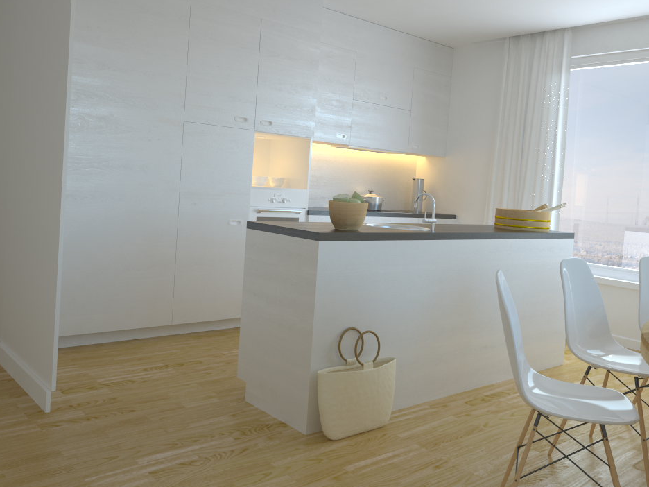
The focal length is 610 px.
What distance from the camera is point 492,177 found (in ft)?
19.7

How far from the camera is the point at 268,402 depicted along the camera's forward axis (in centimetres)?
314

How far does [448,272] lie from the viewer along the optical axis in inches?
138

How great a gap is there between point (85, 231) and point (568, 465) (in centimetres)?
303

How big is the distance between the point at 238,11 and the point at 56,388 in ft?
9.34

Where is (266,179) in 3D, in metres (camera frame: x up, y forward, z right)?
(0.54, 5.12, -0.49)

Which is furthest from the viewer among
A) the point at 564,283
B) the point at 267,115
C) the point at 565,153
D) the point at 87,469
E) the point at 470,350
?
the point at 565,153

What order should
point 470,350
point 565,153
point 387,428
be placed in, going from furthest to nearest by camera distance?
point 565,153 → point 470,350 → point 387,428

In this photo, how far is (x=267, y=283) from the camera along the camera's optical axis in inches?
124

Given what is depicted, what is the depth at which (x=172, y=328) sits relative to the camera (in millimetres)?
4511

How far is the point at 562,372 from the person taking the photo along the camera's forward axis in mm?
4281

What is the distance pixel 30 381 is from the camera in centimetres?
314

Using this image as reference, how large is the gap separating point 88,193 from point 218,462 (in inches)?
82.2

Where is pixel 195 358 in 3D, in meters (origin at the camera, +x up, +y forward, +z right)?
(-0.74, 3.99, -0.83)

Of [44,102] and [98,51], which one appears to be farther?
[98,51]

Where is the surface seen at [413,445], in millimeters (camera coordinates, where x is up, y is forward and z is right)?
(-929, 2895, 410)

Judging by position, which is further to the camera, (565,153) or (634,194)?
(565,153)

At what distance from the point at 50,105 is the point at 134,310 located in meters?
1.67

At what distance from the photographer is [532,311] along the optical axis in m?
4.14

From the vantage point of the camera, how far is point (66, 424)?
9.29 feet

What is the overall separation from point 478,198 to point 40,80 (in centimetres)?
436

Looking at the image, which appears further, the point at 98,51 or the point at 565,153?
the point at 565,153

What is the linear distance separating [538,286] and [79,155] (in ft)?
10.2
